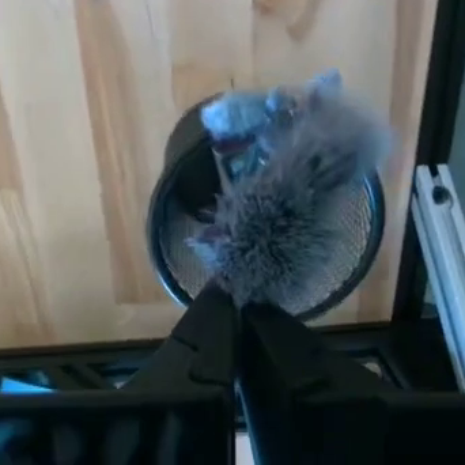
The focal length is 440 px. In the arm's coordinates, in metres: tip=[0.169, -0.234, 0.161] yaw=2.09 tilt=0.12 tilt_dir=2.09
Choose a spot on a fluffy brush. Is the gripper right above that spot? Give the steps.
Fluffy brush: at (264, 249)
Going straight down, the gripper lands at: (183, 169)
Error right in the image ≈ 0.005 m
Error up in the image ≈ 0.015 m, ignoring height (the point only appears below the landing spot because of the viewpoint)
Image right, in the arm's axes = (cos(yaw), sin(yaw)) = (cos(2.09), sin(2.09)) = (-0.496, 0.868)
Image up, in the arm's axes = (-sin(yaw), cos(yaw)) = (-0.868, -0.496)
Move = error right · image right + error up · image up = 0.005 · (-0.496, 0.868) + 0.015 · (-0.868, -0.496) = (-0.015, -0.003) m
New position = tip + move = (0.169, -0.234) + (-0.015, -0.003) = (0.154, -0.237) m
Distance to move = √((-0.015)² + (-0.003)²) = 0.015 m
Lined up (within 0.02 m)? 0.015 < 0.02, so yes
